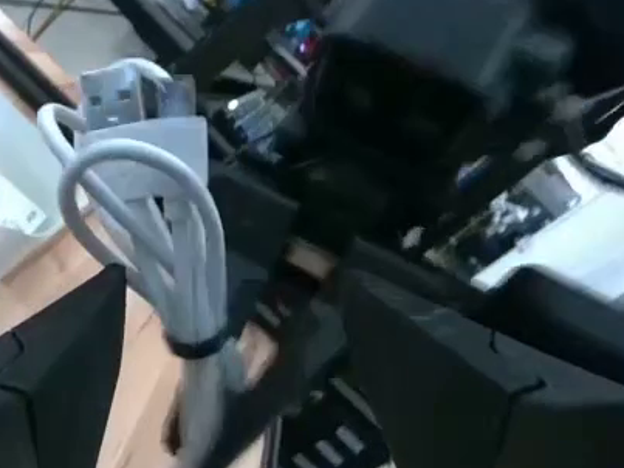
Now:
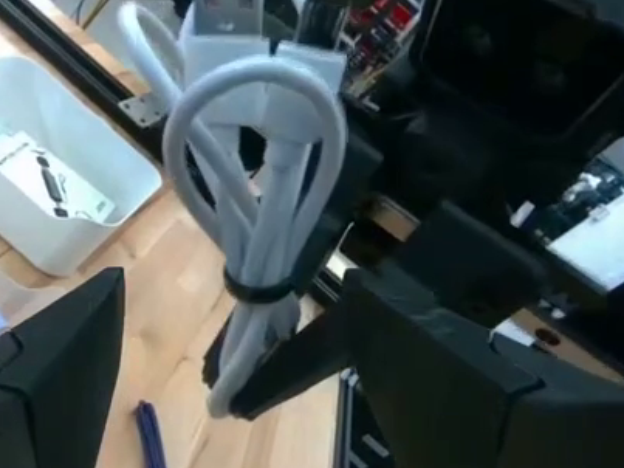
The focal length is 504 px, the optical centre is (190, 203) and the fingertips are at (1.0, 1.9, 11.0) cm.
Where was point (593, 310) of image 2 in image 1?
[479, 309]
